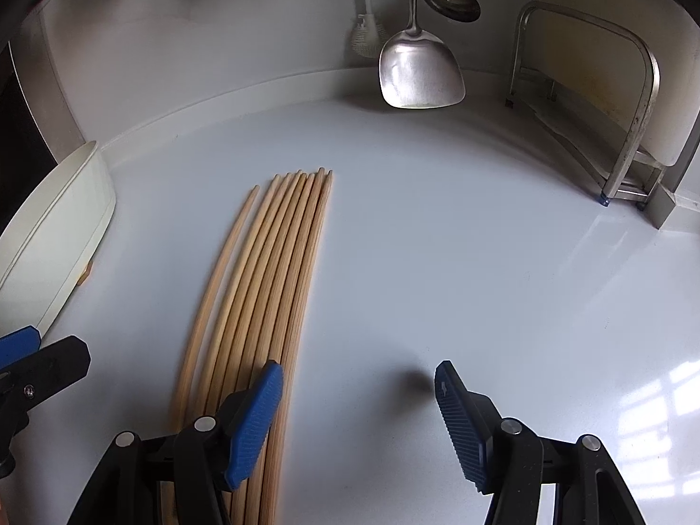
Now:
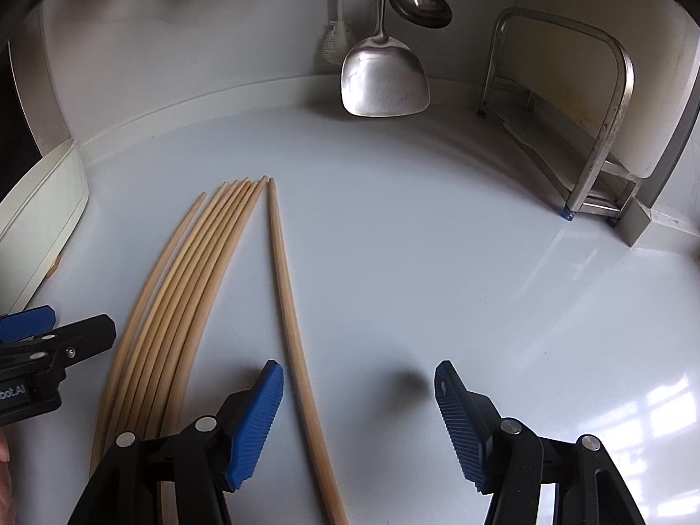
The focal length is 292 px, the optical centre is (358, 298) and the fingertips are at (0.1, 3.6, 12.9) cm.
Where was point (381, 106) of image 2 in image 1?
[421, 98]
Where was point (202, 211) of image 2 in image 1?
[258, 205]
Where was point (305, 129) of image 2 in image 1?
[345, 121]
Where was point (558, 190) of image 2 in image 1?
[594, 179]
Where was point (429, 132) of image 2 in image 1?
[468, 123]
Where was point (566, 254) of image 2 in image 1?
[599, 238]
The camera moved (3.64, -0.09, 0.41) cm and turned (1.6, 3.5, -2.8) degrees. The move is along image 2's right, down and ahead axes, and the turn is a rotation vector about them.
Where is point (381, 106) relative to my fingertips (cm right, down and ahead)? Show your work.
In image 1: (421, 98)
Lens distortion: too large to triangulate
Depth: about 25.6 cm
Right of the camera: about 2.4 cm
Down from the camera: about -20.1 cm
Offset = (right, down, depth) - fingertips = (2.4, -20.1, 25.6) - (0.1, 3.6, 12.9) = (2.3, -23.7, 12.7) cm
Between the fingers? no
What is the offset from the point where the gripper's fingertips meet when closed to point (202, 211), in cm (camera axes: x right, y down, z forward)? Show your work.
In image 1: (258, 205)
Lens distortion: too large to triangulate
Depth: about 19.3 cm
Right of the camera: about -11.9 cm
Down from the camera: about -6.7 cm
Offset = (right, down, depth) - fingertips = (-11.9, -6.7, 19.3) - (0.1, 3.6, 12.9) = (-12.0, -10.3, 6.4) cm
Between the fingers? no
